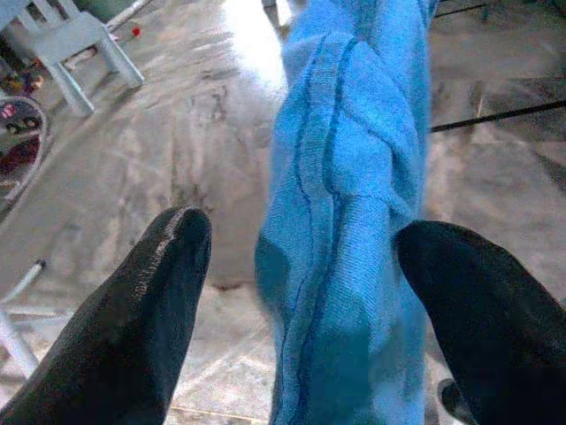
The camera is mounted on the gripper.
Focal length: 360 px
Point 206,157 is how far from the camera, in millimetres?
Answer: Its depth is about 1215 millimetres.
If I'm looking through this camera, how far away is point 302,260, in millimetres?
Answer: About 86 millimetres from the camera.
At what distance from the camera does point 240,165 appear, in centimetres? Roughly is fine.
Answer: About 116 centimetres.
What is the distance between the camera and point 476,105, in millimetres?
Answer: Approximately 1130 millimetres.
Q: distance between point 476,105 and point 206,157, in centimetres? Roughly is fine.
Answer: Roughly 89 centimetres.
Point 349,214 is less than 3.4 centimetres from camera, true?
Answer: no
